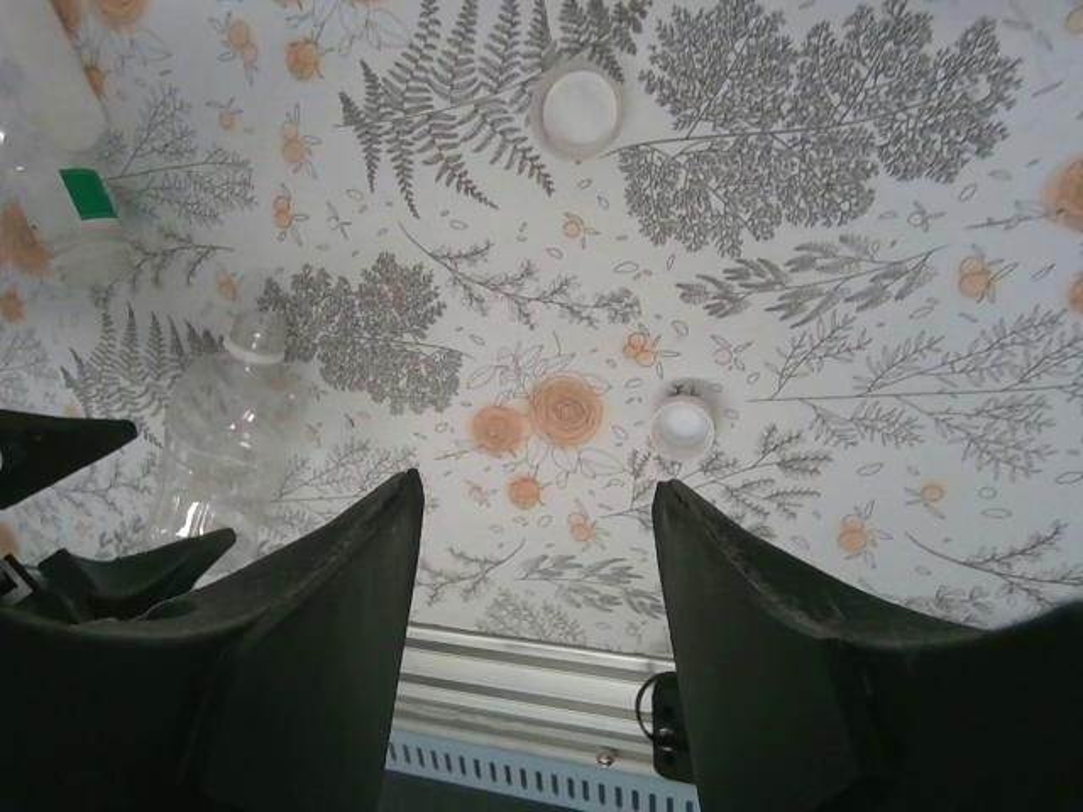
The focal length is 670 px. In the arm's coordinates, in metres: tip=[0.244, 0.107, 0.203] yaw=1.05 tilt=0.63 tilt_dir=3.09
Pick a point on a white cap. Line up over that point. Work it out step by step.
White cap: at (579, 105)
Spot straight below the gripper: (665, 326)
Error right in the picture ≈ -0.044 m
Error up in the picture ≈ 0.099 m
Picture right, in the arm's axes = (cos(yaw), sin(yaw)) = (cos(1.05), sin(1.05)) = (0.498, 0.867)
Picture up, in the arm's axes = (-sin(yaw), cos(yaw)) = (-0.867, 0.498)
Move = error right × picture right + error up × picture up = -0.044 × (0.498, 0.867) + 0.099 × (-0.867, 0.498) = (-0.108, 0.011) m
Goal = tip + move = (0.244, 0.107) + (-0.108, 0.011) = (0.136, 0.118) m
Length of the move = √((-0.108)² + 0.011²) = 0.109 m
Lined up to begin with (within 0.02 m)? 0.109 ≥ 0.02, so no
